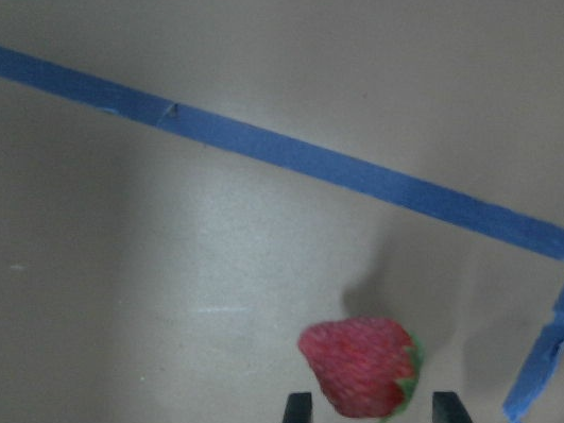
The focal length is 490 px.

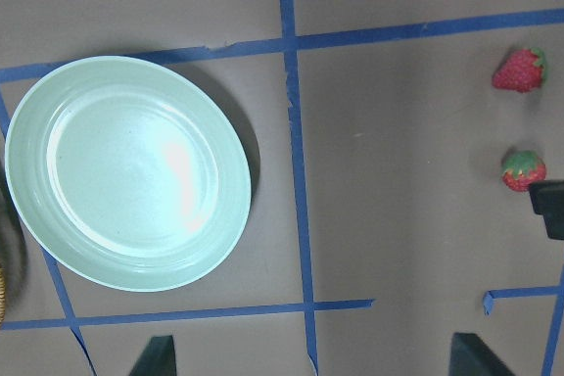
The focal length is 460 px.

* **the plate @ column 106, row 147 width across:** 20 cm
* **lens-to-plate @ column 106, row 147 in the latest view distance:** 37 cm
